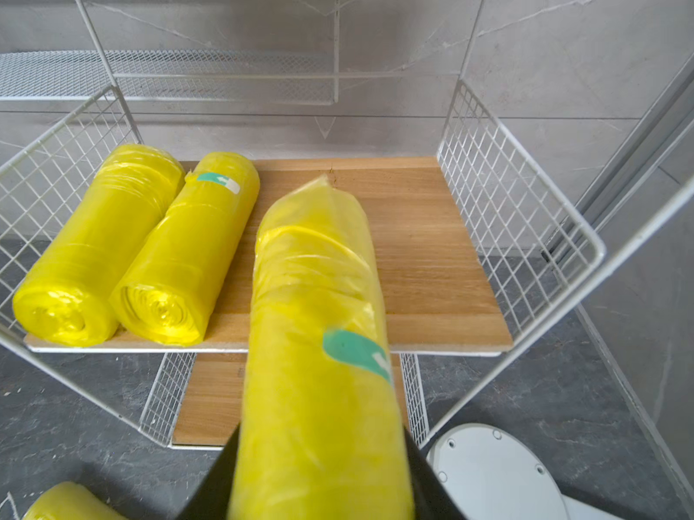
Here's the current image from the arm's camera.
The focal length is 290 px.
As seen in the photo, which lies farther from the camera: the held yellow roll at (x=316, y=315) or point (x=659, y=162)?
point (x=659, y=162)

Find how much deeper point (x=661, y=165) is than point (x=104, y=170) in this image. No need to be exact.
25 centimeters

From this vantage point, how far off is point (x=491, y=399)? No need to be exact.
41 centimeters

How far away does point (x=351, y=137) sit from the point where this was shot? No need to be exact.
43 centimeters

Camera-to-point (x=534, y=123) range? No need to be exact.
43 centimeters

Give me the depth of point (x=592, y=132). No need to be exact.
44 centimeters

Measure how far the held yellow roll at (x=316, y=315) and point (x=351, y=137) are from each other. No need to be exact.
40 centimeters

